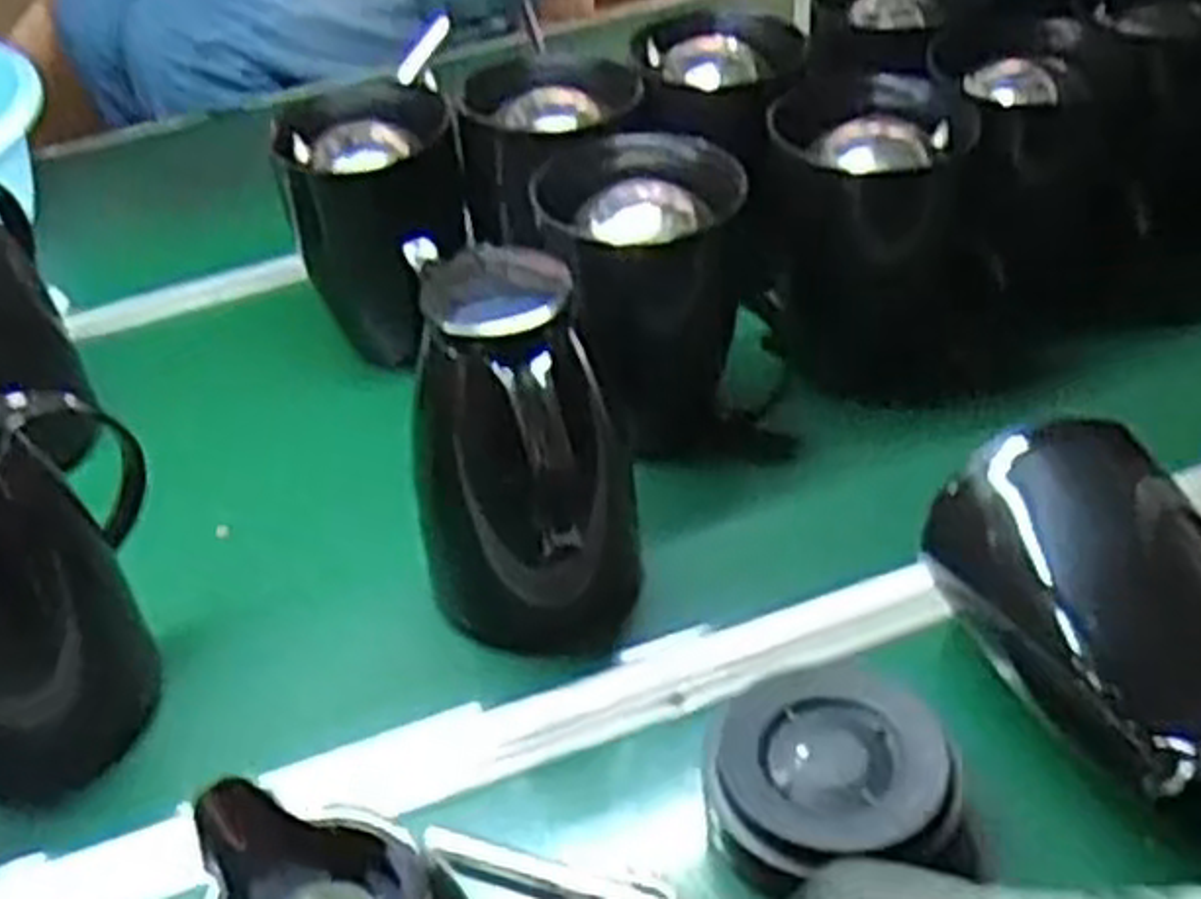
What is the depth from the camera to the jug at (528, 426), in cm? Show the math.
Opposite edges: (498, 244), (533, 655)
True span across the view ≈ 23.0 cm
Span in the image = √((533 − 498)² + (655 − 244)²) = 412 px
Focal length ≈ 1360 px
Distance = focal length × true span ÷ span in the image = 1360 × 23.0 ÷ 412 = 75.9 cm
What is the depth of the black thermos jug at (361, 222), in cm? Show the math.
Opposite edges: (337, 90), (412, 366)
True span across the view ≈ 20.7 cm
Span in the image = √((412 − 337)² + (366 − 90)²) = 286 px
Distance = focal length × true span ÷ span in the image = 1360 × 20.7 ÷ 286 = 98.4 cm
